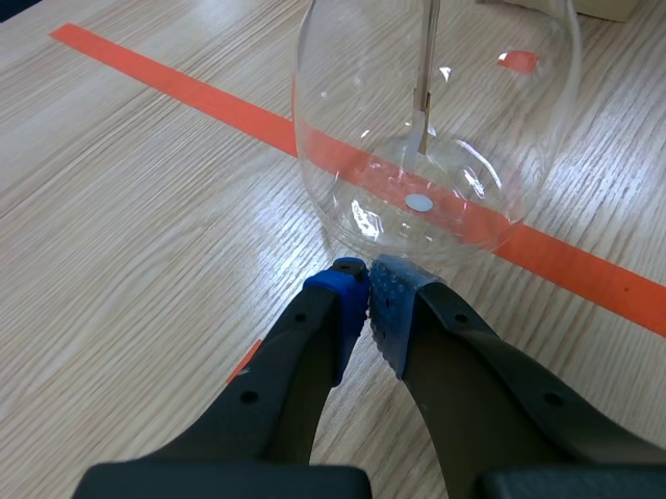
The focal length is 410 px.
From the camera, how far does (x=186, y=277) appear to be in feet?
0.577

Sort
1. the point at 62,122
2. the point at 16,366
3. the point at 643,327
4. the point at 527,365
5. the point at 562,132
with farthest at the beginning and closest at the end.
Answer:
1. the point at 62,122
2. the point at 562,132
3. the point at 16,366
4. the point at 643,327
5. the point at 527,365

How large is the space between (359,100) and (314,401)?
7.02 inches

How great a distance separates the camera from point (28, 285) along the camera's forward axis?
0.606 ft

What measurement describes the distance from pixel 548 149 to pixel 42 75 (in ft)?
1.070

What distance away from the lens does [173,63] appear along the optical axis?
267 millimetres

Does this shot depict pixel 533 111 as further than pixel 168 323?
Yes

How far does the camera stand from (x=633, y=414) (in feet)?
0.416

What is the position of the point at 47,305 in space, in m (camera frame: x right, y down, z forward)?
(-0.126, 0.021, 0.177)

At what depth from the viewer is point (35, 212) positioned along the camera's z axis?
8.24 inches

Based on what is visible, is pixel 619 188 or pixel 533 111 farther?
pixel 533 111

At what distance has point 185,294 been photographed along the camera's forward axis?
6.73 inches

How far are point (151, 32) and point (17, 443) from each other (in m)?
0.275

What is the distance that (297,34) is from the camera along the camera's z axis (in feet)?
0.877

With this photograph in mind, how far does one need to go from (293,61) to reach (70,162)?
142mm

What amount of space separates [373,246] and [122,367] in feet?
0.360

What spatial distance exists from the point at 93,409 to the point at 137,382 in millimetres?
18

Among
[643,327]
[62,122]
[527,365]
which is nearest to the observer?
[527,365]

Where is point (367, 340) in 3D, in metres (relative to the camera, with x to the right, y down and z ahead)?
(0.011, 0.030, 0.150)

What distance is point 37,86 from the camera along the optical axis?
0.274 metres

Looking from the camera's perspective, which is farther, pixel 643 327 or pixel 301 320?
pixel 643 327

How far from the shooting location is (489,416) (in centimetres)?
7.5

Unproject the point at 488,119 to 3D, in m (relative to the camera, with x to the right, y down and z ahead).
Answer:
(0.076, -0.070, 0.204)
